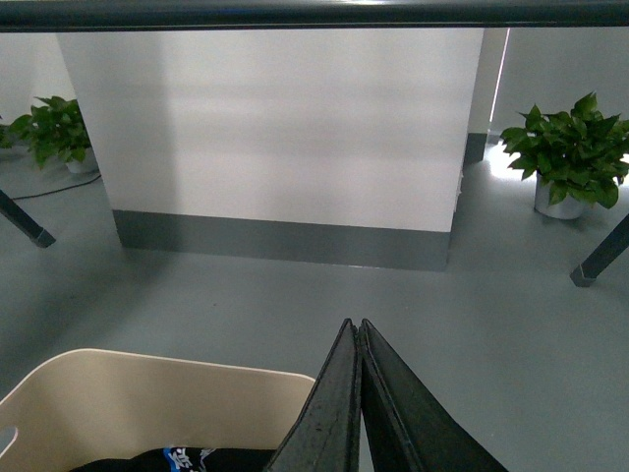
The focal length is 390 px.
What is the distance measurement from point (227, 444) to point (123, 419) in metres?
0.142

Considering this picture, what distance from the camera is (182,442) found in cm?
52.6

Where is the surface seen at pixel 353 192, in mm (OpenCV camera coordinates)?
(88, -112, 903)

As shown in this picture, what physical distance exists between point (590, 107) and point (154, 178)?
124.1cm

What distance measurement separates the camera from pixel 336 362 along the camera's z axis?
0.080 metres

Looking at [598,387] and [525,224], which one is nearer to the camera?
[598,387]

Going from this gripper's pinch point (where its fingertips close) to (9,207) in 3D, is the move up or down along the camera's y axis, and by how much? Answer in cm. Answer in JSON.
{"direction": "up", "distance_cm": 10.7}

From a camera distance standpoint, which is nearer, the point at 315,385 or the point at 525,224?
the point at 315,385

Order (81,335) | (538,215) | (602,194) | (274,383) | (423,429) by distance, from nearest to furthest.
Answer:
(423,429) < (274,383) < (81,335) < (602,194) < (538,215)

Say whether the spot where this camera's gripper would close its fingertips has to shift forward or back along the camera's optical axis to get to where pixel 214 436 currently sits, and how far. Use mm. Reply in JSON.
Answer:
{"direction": "forward", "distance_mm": 409}

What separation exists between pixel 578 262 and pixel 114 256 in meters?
1.244

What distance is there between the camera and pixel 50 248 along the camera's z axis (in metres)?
1.104

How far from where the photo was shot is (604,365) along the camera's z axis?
73.3cm

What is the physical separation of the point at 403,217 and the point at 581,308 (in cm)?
44.3

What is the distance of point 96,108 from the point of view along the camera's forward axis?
89.6 cm

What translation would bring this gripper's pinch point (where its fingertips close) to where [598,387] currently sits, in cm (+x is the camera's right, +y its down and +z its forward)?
(49.6, 23.9, 59.0)

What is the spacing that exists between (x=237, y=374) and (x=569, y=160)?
1.111 m

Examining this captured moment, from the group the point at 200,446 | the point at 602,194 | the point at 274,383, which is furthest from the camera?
the point at 602,194

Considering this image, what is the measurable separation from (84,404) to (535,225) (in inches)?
48.15

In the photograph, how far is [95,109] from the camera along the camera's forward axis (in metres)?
0.897

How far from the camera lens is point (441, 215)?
903 mm

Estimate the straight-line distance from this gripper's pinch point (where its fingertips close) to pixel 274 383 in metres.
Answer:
0.370

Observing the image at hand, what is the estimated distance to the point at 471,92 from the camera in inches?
29.69

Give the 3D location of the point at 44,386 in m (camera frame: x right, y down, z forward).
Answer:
(-0.311, 0.168, 0.446)

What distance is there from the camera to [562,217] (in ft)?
3.998

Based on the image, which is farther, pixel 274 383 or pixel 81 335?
pixel 81 335

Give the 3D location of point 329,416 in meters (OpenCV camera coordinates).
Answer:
(0.003, 0.030, 0.067)
